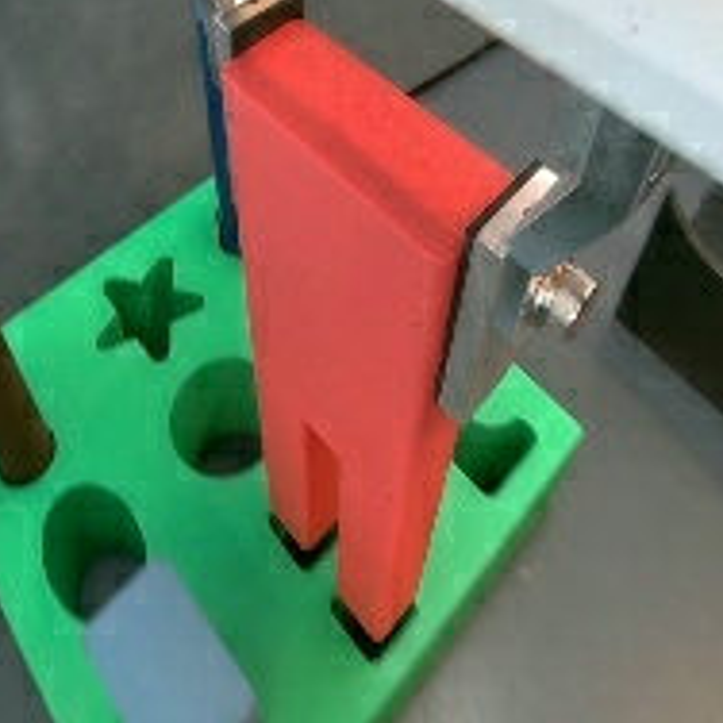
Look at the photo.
Input: Give me the depth of the surface at [701, 655]. In cm, please. Answer in a sentence.
Output: In this image, the depth of the surface at [701, 655] is roughly 29.0 centimetres.
Input: Guess how far the surface at [286, 186] is from the lens. In cm, please. Answer in a sentence.
Output: The surface at [286, 186] lies at roughly 13.5 centimetres from the camera.
Input: how far is it the surface at [286, 186] to the surface at [90, 632]
In cm, please. Answer in a sentence.
Output: The 3D distance between the surface at [286, 186] and the surface at [90, 632] comes to 11.9 centimetres.
Input: What is the depth value of the surface at [13, 490]? In cm, please. Answer in a sentence.
Output: In this image, the depth of the surface at [13, 490] is roughly 25.2 centimetres.
Input: Tell me the distance from the camera to the surface at [94, 267]. In cm, please. Answer in a sentence.
Output: The estimated depth of the surface at [94, 267] from the camera is 31.9 centimetres.
